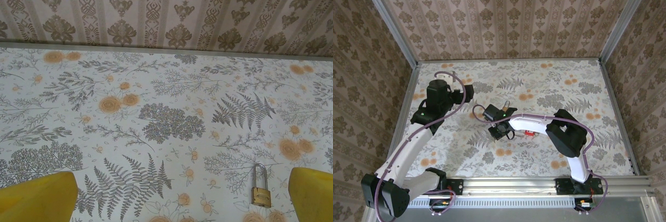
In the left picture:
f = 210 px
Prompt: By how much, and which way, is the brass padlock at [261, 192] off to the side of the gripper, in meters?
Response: Right by 0.137 m.

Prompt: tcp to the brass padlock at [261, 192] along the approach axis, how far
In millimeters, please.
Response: 181 mm.

